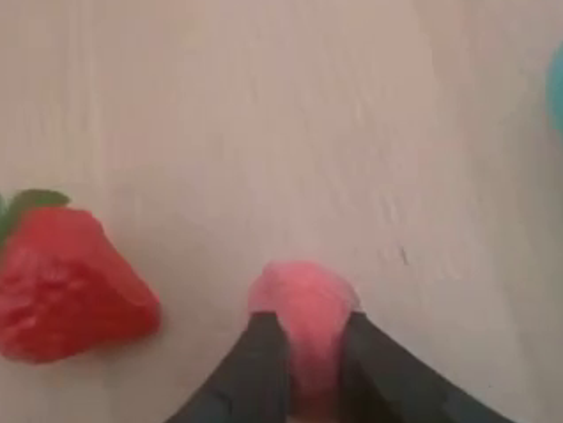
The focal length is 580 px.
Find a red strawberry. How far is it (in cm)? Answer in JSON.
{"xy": [71, 303], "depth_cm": 10.3}
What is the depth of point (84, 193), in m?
0.135
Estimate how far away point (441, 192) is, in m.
0.139
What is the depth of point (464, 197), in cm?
13.9
